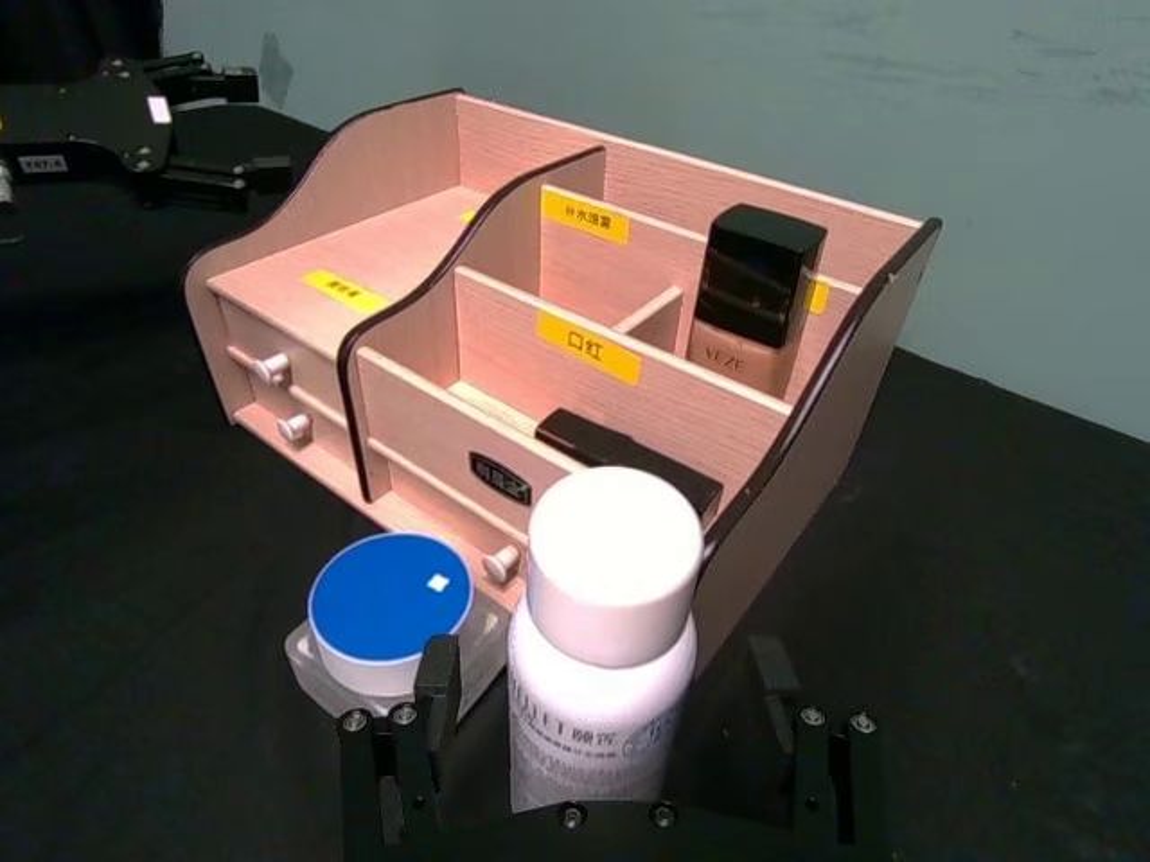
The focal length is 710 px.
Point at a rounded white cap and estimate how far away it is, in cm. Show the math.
Pixel: (608, 593)
Edges: (607, 668), (620, 467)
Size in pixels = sqrt((620 - 607)^2 + (668 - 467)^2) = 201 px
Actual size: about 4.1 cm
Depth = focal length * actual size / size in pixels = 710 * 4.1 / 201 = 14.5 cm
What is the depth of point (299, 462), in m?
0.354
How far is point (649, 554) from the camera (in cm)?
13.9
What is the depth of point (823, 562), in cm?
32.2
